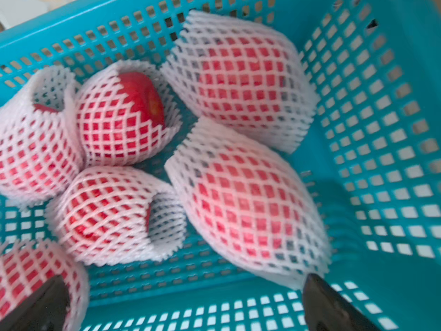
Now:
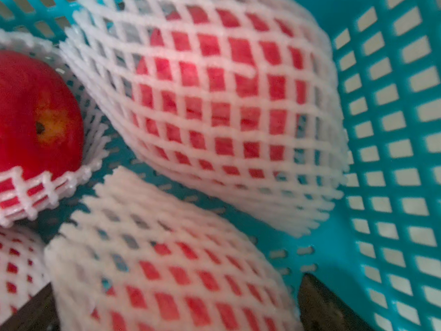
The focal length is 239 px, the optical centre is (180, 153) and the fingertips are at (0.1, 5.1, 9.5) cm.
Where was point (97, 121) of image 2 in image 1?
[173, 108]
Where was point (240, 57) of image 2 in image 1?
[250, 55]
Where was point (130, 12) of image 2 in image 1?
[199, 44]
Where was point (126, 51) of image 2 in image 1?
[198, 60]
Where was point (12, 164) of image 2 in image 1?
[148, 118]
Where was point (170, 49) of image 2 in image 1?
[219, 56]
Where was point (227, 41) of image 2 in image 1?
[244, 50]
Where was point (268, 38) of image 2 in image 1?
[262, 46]
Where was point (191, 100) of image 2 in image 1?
[230, 77]
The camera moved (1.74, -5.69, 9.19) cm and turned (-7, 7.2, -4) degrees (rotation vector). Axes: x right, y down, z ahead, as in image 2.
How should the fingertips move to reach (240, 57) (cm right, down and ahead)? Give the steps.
Match in image 1: (250, 55)
Lens distortion: small, but non-square pixels can throw off triangulation
Depth by eye ≈ 7.6 cm
Right of the camera ≈ 1.9 cm
Down from the camera ≈ -2.9 cm
From the fingertips = (right, down, depth) - fingertips = (1.9, -2.9, 7.6) - (0.1, 5.1, 9.5) = (1.8, -8.0, -1.9) cm
Between the fingers? no
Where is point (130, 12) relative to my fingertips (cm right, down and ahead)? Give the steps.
Match in image 1: (199, 44)
Lens distortion: small
Without the rotation = (199, 44) rotated by (7, -7.2, 4) degrees = (178, 8)
Disparity in x = 178 - 130 = 48 px
Pixels from centre = 178 - 180 = -2 px
Depth = (focal length * move right - pixels from centre * move ahead) / disparity = (239 * 1.74 - (-2) * 9.19) / 48 = (415.86 - (-18.38)) / 48 = 434.24 / 48 = 9.0 cm
Right of the camera ≈ -1.9 cm
Down from the camera ≈ -5.0 cm
From the fingertips = (right, down, depth) - fingertips = (-1.9, -5.0, 9.0) - (0.1, 5.1, 9.5) = (-2.0, -10.1, -0.5) cm
Between the fingers? no
